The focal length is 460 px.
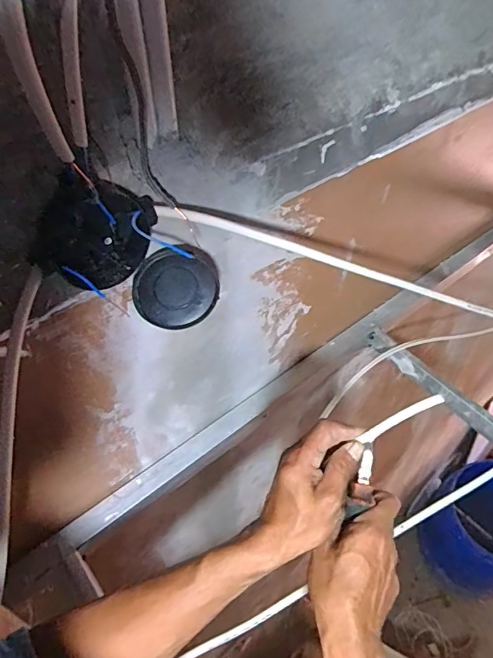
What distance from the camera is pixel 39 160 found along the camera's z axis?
0.346 metres

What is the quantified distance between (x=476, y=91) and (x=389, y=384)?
71.4 centimetres

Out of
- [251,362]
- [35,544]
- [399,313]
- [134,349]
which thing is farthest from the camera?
[399,313]

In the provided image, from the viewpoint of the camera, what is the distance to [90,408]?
51.5cm

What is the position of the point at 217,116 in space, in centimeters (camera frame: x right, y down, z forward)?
(-2.7, -19.8, 43.0)

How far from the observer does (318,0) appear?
44.7 cm

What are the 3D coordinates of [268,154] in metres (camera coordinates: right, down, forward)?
(0.023, -0.180, 0.474)

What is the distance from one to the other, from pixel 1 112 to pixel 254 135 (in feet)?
0.744

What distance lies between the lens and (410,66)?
21.57 inches

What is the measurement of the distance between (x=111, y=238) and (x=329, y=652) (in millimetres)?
373

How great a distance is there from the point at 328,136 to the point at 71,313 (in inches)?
13.25

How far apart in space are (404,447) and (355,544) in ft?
4.856

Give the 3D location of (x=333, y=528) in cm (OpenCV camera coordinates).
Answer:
(7.6, 17.6, 40.6)

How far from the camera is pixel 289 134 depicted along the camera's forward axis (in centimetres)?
48.2

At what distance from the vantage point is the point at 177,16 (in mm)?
370

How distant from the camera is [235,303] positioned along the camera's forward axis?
576 mm

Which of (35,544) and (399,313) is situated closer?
(35,544)

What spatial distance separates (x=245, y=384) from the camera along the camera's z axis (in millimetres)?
706

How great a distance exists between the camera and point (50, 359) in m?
0.443

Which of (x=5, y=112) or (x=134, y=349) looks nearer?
(x=5, y=112)

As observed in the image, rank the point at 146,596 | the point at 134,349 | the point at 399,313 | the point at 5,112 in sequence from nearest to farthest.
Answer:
the point at 5,112 < the point at 146,596 < the point at 134,349 < the point at 399,313

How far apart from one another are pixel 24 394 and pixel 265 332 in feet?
1.087

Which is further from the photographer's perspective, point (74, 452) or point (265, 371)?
point (265, 371)
